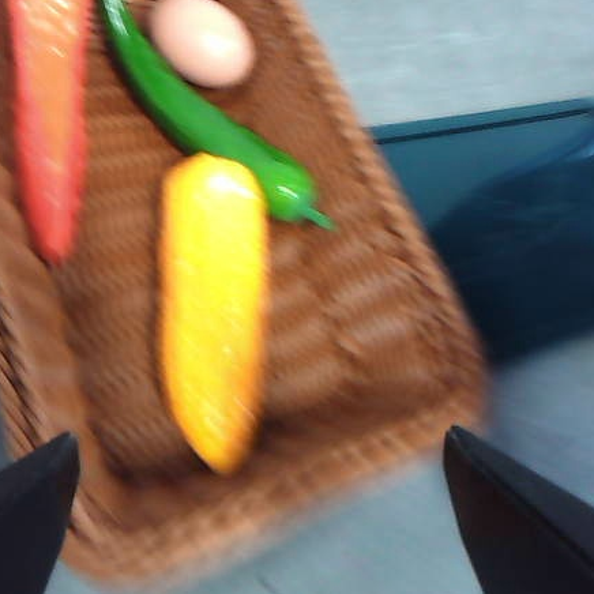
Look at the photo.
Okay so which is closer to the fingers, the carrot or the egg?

The carrot.

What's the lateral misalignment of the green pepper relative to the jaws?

Left 3.1 cm.

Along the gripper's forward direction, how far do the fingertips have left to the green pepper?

23.0 cm.

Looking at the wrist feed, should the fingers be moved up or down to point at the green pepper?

Up.

